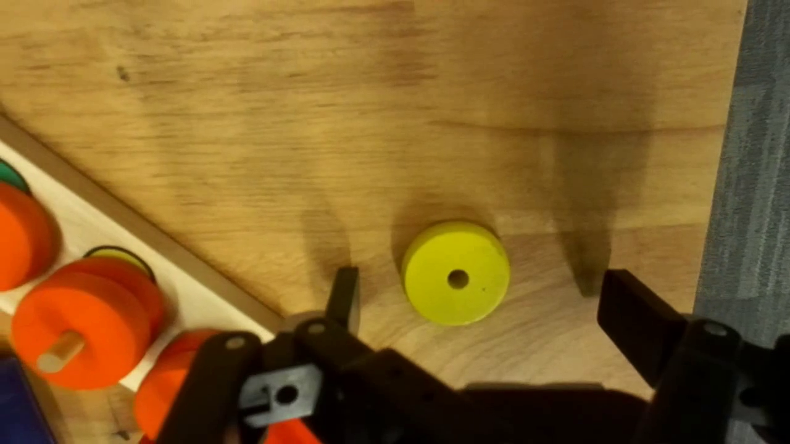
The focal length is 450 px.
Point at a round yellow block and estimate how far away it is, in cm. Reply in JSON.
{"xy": [426, 286], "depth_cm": 15.3}
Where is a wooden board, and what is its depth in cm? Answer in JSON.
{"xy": [71, 219], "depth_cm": 14.4}
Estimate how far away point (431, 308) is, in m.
0.156
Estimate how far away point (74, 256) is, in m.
0.148
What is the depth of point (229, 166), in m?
0.149
